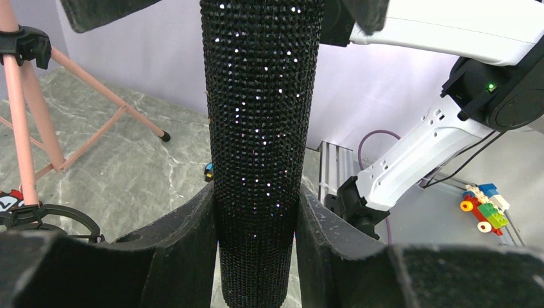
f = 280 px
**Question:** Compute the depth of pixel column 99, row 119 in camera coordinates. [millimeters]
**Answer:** 610 mm

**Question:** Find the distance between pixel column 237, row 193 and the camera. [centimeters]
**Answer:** 11.2 cm

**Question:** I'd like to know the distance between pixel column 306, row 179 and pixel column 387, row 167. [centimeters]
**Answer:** 26.4 cm

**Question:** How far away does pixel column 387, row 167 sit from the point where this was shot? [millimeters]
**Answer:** 422 mm

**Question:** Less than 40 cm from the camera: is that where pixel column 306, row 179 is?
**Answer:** no

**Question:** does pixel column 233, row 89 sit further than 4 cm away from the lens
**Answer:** yes

